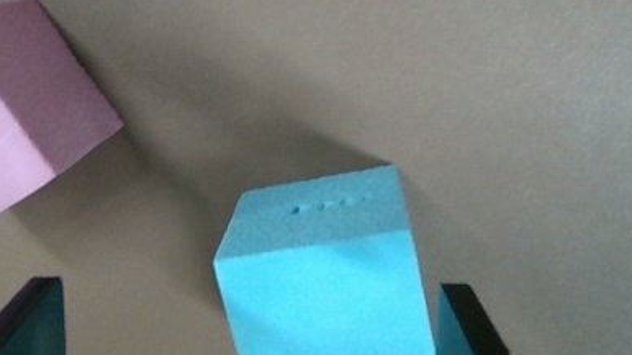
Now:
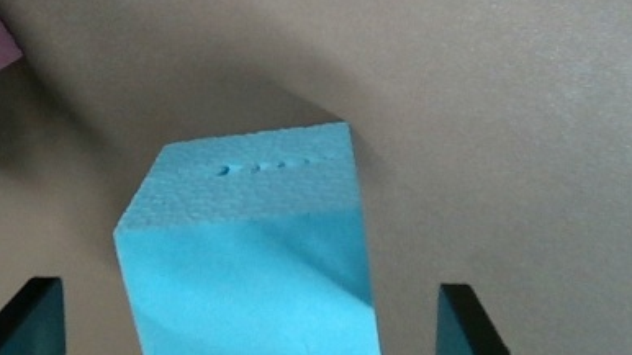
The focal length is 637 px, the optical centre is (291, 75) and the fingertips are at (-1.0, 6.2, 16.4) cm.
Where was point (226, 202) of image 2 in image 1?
[301, 233]
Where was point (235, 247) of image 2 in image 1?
[310, 270]
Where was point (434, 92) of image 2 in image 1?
[467, 135]
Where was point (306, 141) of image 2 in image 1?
[362, 182]
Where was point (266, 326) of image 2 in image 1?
[338, 335]
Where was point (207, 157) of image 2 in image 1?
[279, 200]
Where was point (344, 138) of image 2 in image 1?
[393, 177]
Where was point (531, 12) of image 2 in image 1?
[543, 62]
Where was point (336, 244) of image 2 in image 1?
[392, 264]
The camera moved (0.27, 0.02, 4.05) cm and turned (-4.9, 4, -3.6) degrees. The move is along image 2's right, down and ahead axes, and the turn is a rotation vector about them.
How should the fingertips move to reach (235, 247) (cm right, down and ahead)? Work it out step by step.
Match in image 1: (310, 270)
Lens distortion: small
Without the rotation = (310, 270) rotated by (4.9, -4, 3.6) degrees = (255, 211)
Shift in y = 211 - 247 = -36 px
Pixels from centre = 211 - 75 = 136 px
Depth = (focal length × move down - pixels from centre × move ahead) / shift = (637 × 0.02 - 136 × 4.05) / (-36) = (12.74 - 550.8) / (-36) = -538.06 / (-36) = 14.9 cm
Right of the camera = (x - centre x) × depth / focal length = (235 - 291) × 14.9 / 637 = -1.3 cm
Down from the camera = (y - centre y) × depth / focal length = (247 - 75) × 14.9 / 637 = 4.0 cm
From the fingertips = (right, down, depth) - fingertips = (-1.3, 4.0, 14.9) - (-1.0, 6.2, 16.4) = (-0.3, -2.2, -1.5) cm
If I closed now, would that point be between the fingertips? no
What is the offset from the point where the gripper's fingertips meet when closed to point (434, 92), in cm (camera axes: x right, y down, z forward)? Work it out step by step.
Match in image 1: (467, 135)
Lens distortion: small
Without the rotation = (467, 135) rotated by (4.9, -4, 3.6) degrees = (417, 89)
Shift in x = 417 - 434 = -17 px
Pixels from centre = 417 - 291 = 126 px
Depth = (focal length × move right - pixels from centre × move ahead) / shift = (637 × 0.27 - 126 × 4.05) / (-17) = (171.99 - 510.3) / (-17) = -338.31 / (-17) = 19.9 cm
Right of the camera = (x - centre x) × depth / focal length = (434 - 291) × 19.9 / 637 = 4.5 cm
Down from the camera = (y - centre y) × depth / focal length = (92 - 75) × 19.9 / 637 = 0.5 cm
From the fingertips = (right, down, depth) - fingertips = (4.5, 0.5, 19.9) - (-1.0, 6.2, 16.4) = (5.5, -5.7, 3.5) cm
If I closed now, would that point be between the fingertips? no
